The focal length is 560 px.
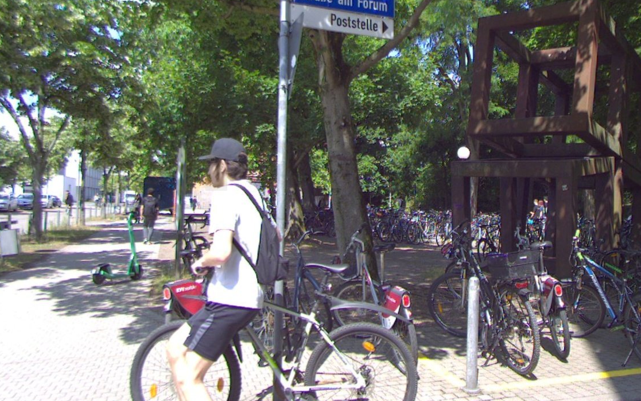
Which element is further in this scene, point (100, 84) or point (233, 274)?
point (100, 84)

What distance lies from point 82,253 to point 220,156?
29.7 m

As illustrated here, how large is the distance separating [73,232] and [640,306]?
21.5 m

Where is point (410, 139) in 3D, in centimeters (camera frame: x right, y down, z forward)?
(582, -379, 3591)

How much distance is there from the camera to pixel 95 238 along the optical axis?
2087 cm

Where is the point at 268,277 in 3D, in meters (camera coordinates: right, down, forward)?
(-0.27, 0.38, 3.01)

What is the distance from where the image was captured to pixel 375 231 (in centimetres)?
2048

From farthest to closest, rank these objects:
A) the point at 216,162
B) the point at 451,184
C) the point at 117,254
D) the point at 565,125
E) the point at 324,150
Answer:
1. the point at 216,162
2. the point at 117,254
3. the point at 451,184
4. the point at 565,125
5. the point at 324,150

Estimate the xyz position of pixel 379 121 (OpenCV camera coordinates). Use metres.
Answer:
(1.70, -2.16, 15.99)

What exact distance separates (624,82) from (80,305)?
1035 cm

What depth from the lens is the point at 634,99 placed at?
1230 centimetres

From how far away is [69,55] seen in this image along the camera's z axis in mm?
18717

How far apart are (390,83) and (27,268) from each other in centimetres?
1030

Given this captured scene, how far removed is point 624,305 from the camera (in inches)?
189

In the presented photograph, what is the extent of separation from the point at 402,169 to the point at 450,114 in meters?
6.99

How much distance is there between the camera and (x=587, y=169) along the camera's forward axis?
30.1 ft

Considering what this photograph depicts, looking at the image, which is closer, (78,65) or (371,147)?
(78,65)

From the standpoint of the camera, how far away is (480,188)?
37.7 metres

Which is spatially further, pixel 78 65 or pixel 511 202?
pixel 78 65

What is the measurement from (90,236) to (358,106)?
12.0 metres

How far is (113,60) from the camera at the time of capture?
1764 centimetres

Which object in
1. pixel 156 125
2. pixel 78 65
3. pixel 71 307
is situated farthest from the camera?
pixel 156 125

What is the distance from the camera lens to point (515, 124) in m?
9.61
